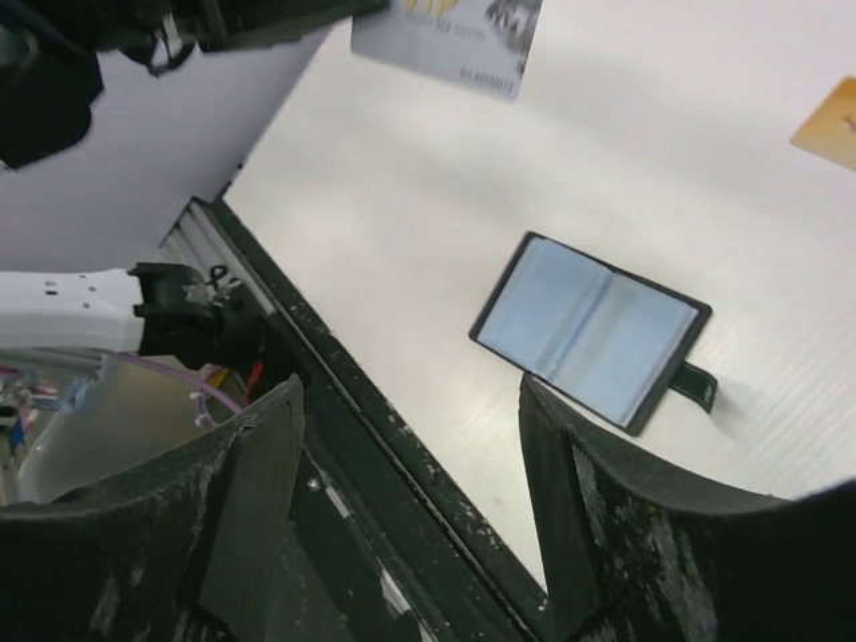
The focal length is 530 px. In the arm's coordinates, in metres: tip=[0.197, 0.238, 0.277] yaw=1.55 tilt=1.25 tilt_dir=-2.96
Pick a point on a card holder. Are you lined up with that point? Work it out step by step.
Card holder: at (605, 335)
Going straight down, the gripper lands at: (625, 453)
Error right in the picture ≈ -0.002 m
Error up in the picture ≈ 0.083 m
Picture right, in the arm's axes = (cos(yaw), sin(yaw)) = (cos(1.55), sin(1.55)) = (0.021, 1.000)
Picture up, in the arm's axes = (-sin(yaw), cos(yaw)) = (-1.000, 0.021)
Move = error right × picture right + error up × picture up = -0.002 × (0.021, 1.000) + 0.083 × (-1.000, 0.021) = (-0.083, 0.000) m
Goal = tip + move = (0.197, 0.238) + (-0.083, 0.000) = (0.114, 0.238) m
Length of the move = √((-0.083)² + 0.000²) = 0.083 m
Lined up (within 0.02 m)? 0.083 ≥ 0.02, so no
